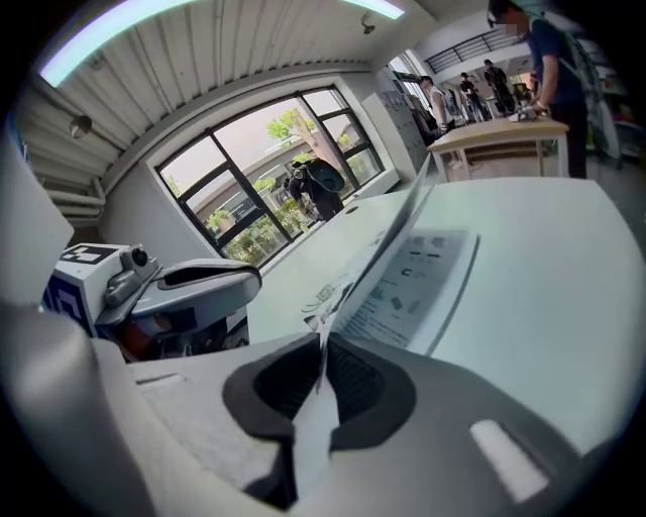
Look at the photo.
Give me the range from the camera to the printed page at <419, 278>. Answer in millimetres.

158 mm

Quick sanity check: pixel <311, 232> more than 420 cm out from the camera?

no

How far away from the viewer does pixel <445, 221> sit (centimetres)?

19.8 cm

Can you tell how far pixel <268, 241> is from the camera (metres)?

2.341 m

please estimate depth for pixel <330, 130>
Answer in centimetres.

239.4 cm

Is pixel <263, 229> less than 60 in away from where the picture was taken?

no

